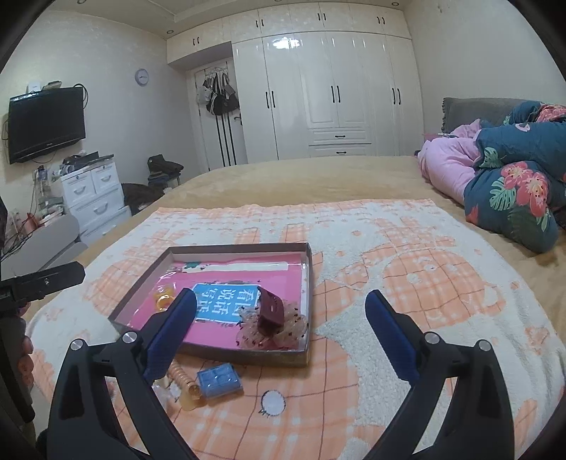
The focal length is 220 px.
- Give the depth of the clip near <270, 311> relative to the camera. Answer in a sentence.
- The clip near <270, 311> is at a depth of 24.8 cm.
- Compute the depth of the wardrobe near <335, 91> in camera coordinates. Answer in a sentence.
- In camera coordinates, the wardrobe near <335, 91> has a depth of 217.0 cm.
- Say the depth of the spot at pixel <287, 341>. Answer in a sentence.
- From the look of it, the spot at pixel <287, 341> is 21.3 cm from the camera.
